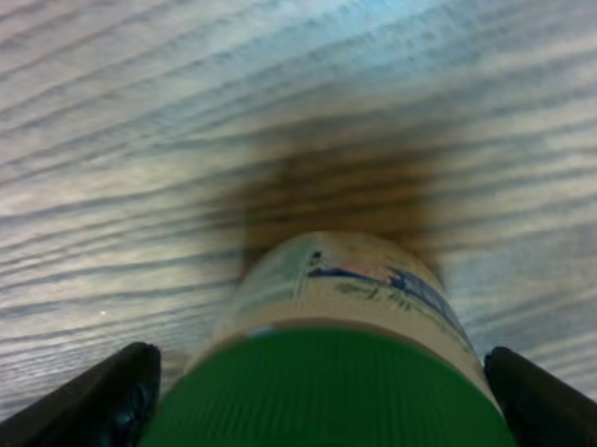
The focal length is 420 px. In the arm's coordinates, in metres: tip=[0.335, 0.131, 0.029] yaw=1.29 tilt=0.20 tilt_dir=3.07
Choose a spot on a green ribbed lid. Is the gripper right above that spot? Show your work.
Green ribbed lid: at (303, 387)
Where the gripper would land: (329, 298)
Offset right in the picture ≈ -0.002 m
Offset up in the picture ≈ 0.016 m, after correcting for the viewing angle (in raw pixels, the point is below the landing spot)
Picture right, in the arm's axes = (cos(yaw), sin(yaw)) = (cos(1.29), sin(1.29)) = (0.277, 0.961)
Picture up, in the arm's axes = (-sin(yaw), cos(yaw)) = (-0.961, 0.277)
Move = offset right · picture right + offset up · picture up = -0.002 · (0.277, 0.961) + 0.016 · (-0.961, 0.277) = (-0.016, 0.003) m
Target = tip + move = (0.335, 0.131) + (-0.016, 0.003) = (0.319, 0.134) m
Distance to move = √((-0.016)² + 0.003²) = 0.016 m
Lined up (within 0.02 m)? 0.016 < 0.02, so yes
